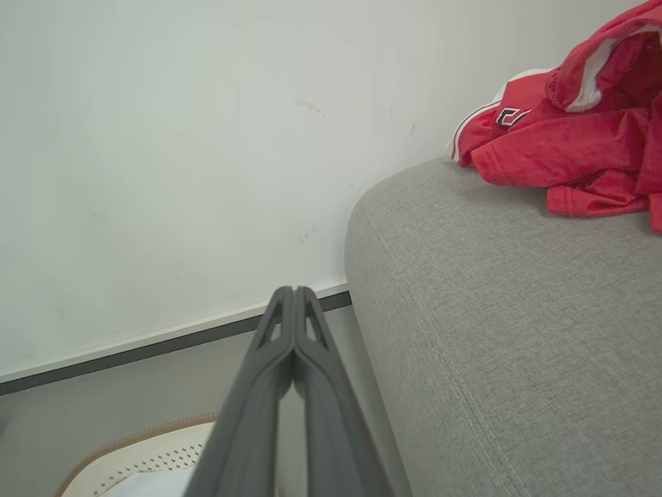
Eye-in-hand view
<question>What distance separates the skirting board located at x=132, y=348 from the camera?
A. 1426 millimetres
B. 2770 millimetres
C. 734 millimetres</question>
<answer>C. 734 millimetres</answer>
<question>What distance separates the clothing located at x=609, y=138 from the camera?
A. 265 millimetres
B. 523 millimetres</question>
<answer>A. 265 millimetres</answer>
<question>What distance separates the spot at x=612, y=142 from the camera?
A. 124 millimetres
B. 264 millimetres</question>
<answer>B. 264 millimetres</answer>
